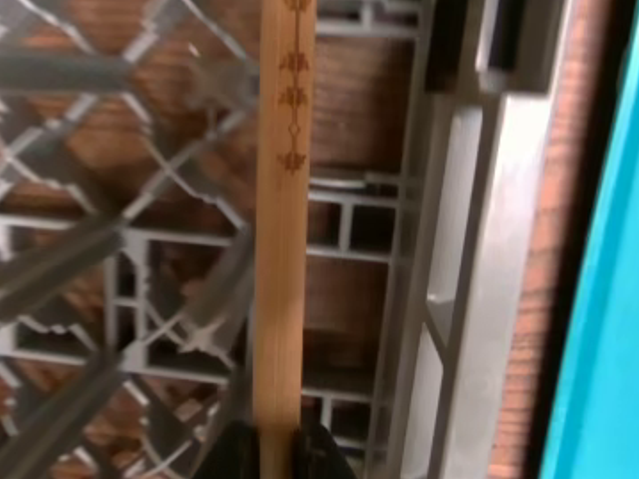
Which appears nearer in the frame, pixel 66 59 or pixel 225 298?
pixel 225 298

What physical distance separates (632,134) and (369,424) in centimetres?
13.1

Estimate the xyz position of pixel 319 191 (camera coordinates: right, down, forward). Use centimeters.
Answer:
(0.0, -1.6, 19.0)

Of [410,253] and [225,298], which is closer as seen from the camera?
[225,298]

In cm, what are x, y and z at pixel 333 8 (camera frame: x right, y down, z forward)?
(0.4, -7.0, 17.7)

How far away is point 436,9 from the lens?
17.7 centimetres

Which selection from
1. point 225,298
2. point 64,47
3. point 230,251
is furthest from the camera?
point 64,47

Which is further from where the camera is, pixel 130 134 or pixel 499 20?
pixel 130 134

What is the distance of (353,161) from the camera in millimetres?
201

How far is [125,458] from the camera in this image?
0.740ft

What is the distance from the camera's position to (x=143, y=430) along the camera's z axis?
0.665 ft

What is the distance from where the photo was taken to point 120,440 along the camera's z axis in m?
0.227

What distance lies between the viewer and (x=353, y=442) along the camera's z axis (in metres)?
0.211

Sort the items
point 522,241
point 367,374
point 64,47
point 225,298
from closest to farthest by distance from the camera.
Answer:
point 522,241
point 225,298
point 64,47
point 367,374

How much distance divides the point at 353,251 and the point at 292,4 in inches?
4.91

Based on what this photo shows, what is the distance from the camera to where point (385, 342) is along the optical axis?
0.207m

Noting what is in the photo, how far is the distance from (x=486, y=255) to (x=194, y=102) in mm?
121

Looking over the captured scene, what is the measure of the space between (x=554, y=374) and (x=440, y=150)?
0.387 ft

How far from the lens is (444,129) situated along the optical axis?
0.142m

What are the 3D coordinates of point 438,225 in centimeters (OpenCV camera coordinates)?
(2.9, -0.3, 14.4)

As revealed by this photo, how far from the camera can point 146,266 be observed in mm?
198

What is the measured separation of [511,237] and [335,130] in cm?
10.5
